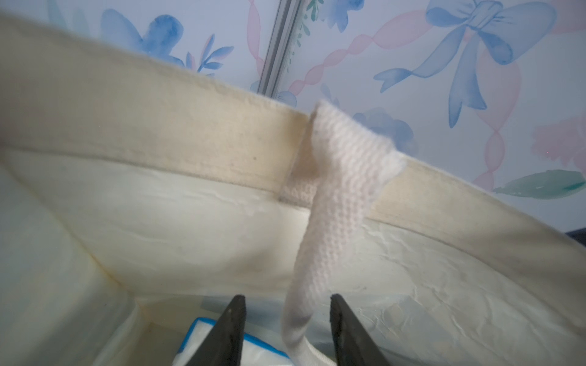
In the real scene, the spot at column 525, row 352 and the spot at column 350, row 15 are separated by 43.8cm, point to point.
Out of the spot at column 448, row 91 and the spot at column 132, row 145, the one further from the camera is the spot at column 448, row 91.
Measured from the camera, the closer of the spot at column 288, row 151 and the spot at column 525, row 352 is the spot at column 288, row 151.
The estimated depth of the spot at column 264, row 199 from the camera is 8.0cm.
The distance from the camera to the spot at column 169, row 208 is 8.4cm.
Taking depth into account, the spot at column 132, row 145 and the spot at column 169, row 208 are 3.0cm apart.
The spot at column 264, row 199 and the spot at column 448, row 91 are 38.7cm apart.
